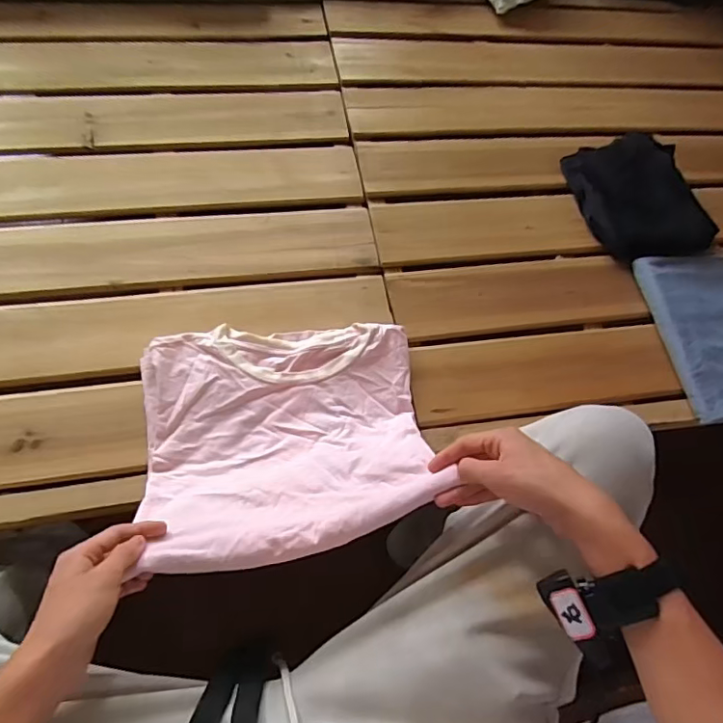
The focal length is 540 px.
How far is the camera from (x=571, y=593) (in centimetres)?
43.9

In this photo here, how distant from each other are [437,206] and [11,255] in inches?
27.24

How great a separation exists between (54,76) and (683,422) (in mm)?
1300

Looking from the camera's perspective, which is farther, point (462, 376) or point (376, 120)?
point (376, 120)

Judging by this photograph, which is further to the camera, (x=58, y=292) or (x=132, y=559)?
(x=58, y=292)

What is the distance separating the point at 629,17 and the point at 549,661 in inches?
65.75

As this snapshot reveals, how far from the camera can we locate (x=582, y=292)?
87.9 cm

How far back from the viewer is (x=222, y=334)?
76.0 cm

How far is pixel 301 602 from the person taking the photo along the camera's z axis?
1.16 m

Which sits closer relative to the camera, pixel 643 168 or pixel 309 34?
pixel 643 168

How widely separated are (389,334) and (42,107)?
2.701 ft

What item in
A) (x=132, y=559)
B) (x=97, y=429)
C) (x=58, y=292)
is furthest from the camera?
(x=58, y=292)

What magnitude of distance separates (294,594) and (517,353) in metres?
0.73

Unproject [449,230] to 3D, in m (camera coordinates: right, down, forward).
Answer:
(0.154, -0.228, 0.942)

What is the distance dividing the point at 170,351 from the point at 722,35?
181.4 cm

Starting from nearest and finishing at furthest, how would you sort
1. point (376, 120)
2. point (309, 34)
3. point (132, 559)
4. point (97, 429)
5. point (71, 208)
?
point (132, 559) → point (97, 429) → point (71, 208) → point (376, 120) → point (309, 34)

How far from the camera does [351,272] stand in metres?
0.88

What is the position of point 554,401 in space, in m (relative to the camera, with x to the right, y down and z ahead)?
(0.278, 0.058, 0.776)

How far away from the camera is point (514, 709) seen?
0.49m

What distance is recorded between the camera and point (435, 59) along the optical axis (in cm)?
119.4

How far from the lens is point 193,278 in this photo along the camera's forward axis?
0.83 meters

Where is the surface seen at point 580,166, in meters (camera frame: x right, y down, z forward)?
(0.411, -0.366, 1.011)

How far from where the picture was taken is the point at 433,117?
107.6 centimetres
